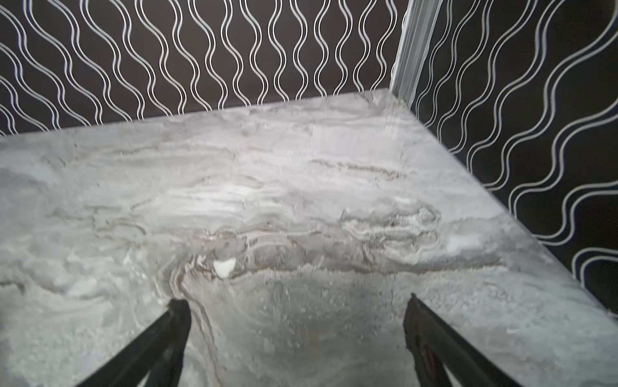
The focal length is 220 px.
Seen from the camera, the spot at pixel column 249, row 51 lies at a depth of 39.5 cm.
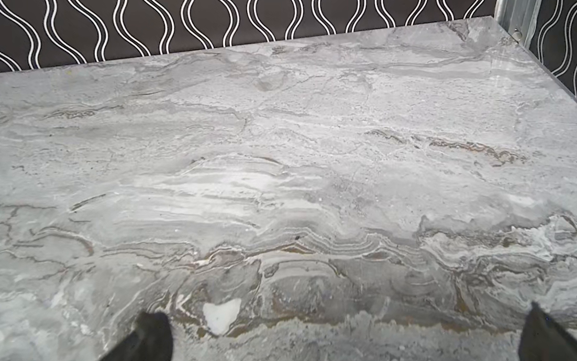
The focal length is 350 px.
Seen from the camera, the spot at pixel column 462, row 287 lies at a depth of 19.4 cm.
